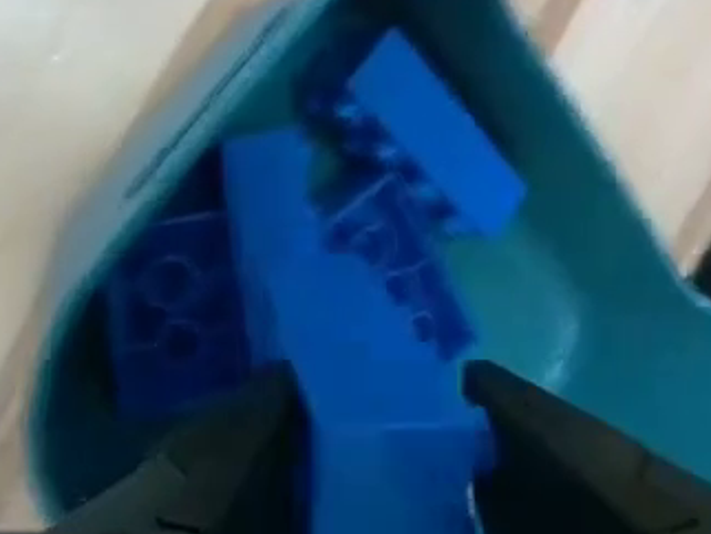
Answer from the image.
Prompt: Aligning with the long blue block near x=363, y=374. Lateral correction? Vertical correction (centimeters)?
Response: 0.3 left, 1.1 up

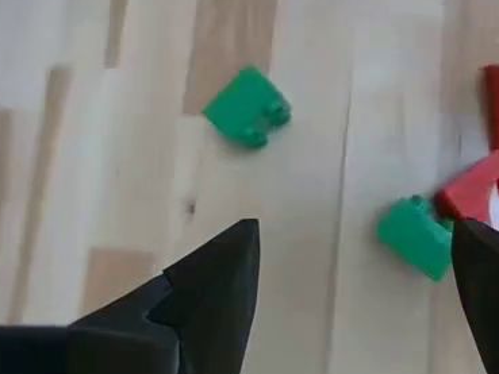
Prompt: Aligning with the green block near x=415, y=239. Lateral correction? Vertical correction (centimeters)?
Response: 3.3 right, 3.5 down

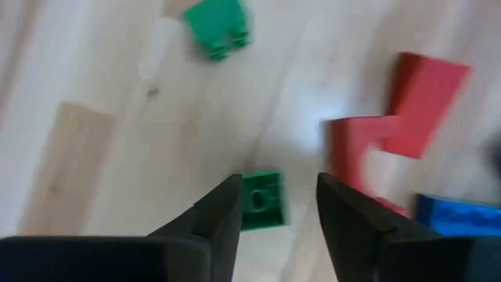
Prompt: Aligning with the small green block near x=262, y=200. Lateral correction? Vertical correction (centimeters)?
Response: 0.5 left, 2.4 down

